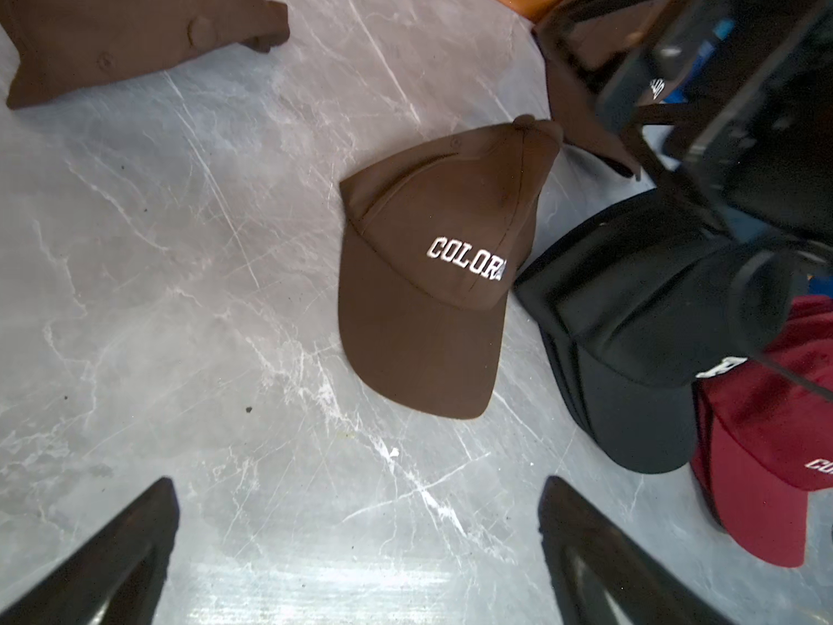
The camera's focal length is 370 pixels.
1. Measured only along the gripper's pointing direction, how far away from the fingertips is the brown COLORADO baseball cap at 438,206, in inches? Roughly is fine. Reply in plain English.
Projected onto the approach axis, the distance from the fingertips to the brown COLORADO baseball cap at 438,206 comes to 8 inches.
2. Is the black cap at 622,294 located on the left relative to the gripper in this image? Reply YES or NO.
NO.
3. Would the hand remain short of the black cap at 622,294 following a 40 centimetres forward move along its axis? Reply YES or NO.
NO.
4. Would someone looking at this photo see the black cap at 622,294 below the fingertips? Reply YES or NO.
NO.
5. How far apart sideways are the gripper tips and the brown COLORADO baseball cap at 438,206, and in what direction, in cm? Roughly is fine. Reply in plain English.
The off-center distance of the brown COLORADO baseball cap at 438,206 from the gripper centerline is 6 centimetres to the right.
